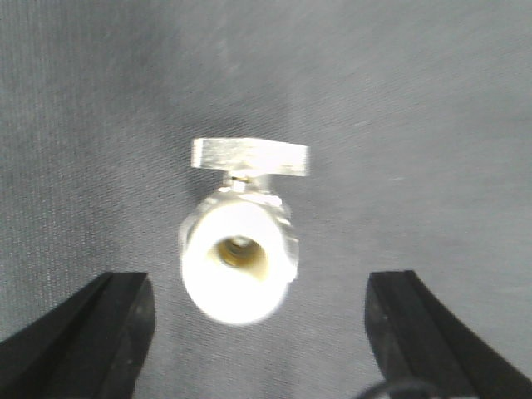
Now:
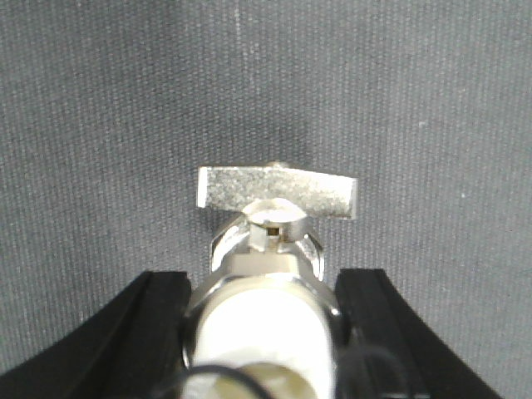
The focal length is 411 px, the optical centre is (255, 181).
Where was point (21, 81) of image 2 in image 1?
[56, 91]
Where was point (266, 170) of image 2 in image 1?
[244, 141]
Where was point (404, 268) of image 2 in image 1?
[353, 238]
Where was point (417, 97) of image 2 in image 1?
[355, 104]
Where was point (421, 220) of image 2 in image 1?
[364, 199]
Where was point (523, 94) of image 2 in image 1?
[431, 102]
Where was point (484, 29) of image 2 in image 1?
[399, 56]
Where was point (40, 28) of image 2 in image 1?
[74, 52]
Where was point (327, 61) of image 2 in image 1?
[288, 77]
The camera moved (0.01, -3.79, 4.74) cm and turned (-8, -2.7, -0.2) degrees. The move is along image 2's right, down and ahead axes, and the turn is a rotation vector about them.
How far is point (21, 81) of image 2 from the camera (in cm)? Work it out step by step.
Same point in image 1: (56, 91)
Lens distortion: small
With the camera's turn undone = (56, 91) rotated by (8, 2.7, 0.2) degrees = (72, 31)
Disparity in x = 72 - 21 = 51 px
Pixels from centre = 72 - 255 = -183 px
Depth = (focal length · move right - pixels from centre · move ahead) / disparity = (411 · 0.01 - (-183) · 4.74) / 51 = (4.11 - (-867.42)) / 51 = 871.53 / 51 = 17.1 cm
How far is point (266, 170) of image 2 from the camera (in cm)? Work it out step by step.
Same point in image 1: (244, 141)
Lens distortion: small
With the camera's turn undone = (244, 141) rotated by (8, 2.7, 0.2) degrees = (264, 82)
Disparity in y = 82 - 170 = -88 px
Pixels from centre = 82 - 181 = -99 px
Depth = (focal length · move down - pixels from centre · move ahead) / disparity = (411 · (-3.79) - (-99) · 4.74) / (-88) = (-1557.69 - (-469.26)) / (-88) = -1088.43 / (-88) = 12.4 cm
